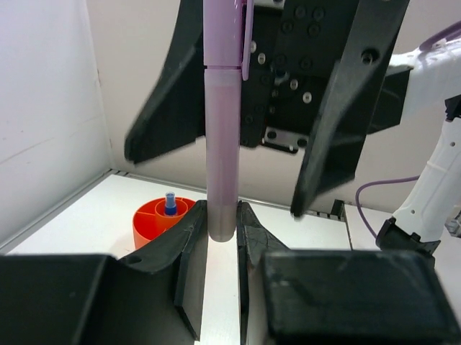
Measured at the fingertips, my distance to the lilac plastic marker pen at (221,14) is 0.09 metres.
